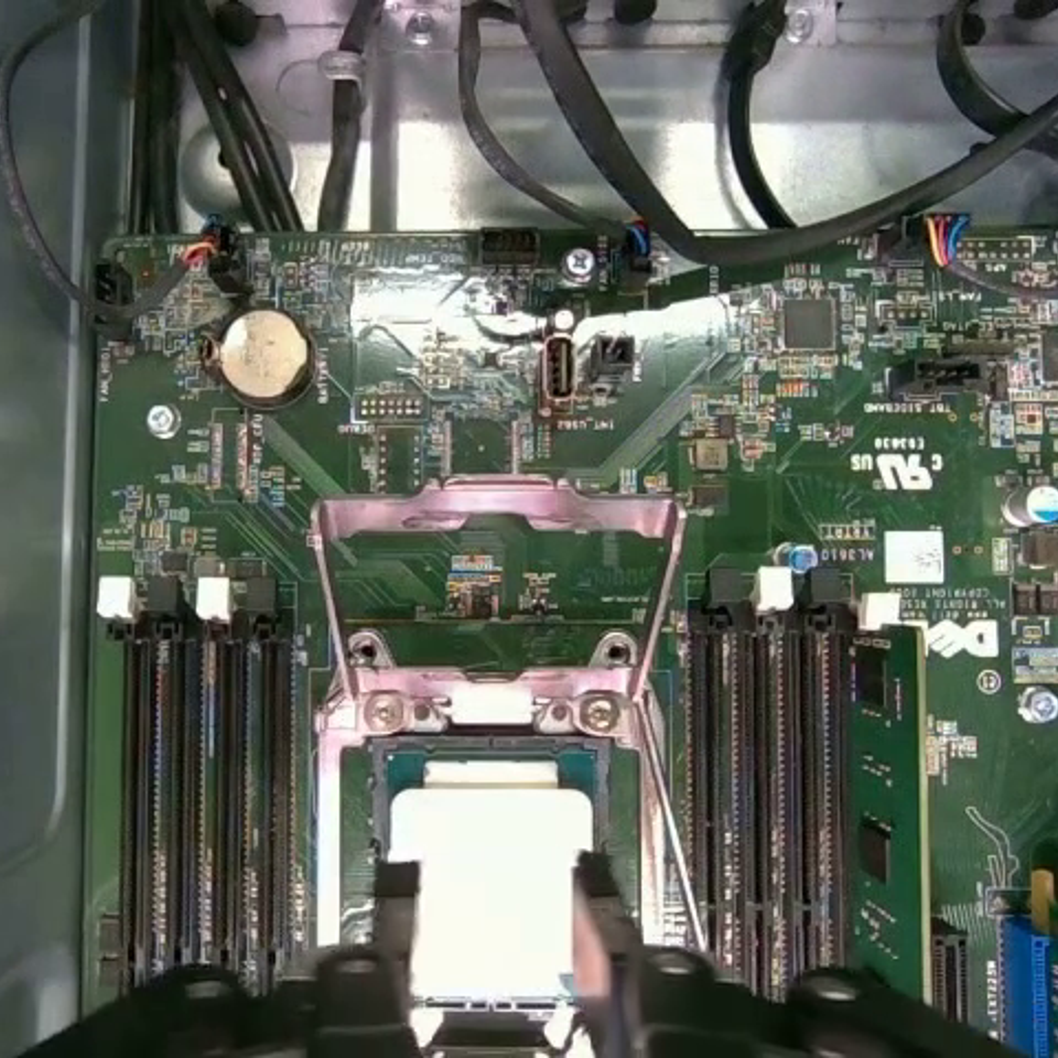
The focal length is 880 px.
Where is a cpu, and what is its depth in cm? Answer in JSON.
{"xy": [488, 849], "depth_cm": 18.3}
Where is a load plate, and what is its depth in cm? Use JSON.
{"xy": [492, 510], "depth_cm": 19.6}
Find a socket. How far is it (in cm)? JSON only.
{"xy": [371, 772], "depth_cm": 19.2}
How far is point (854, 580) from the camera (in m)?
0.193
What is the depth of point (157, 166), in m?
0.217
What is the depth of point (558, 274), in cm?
19.9
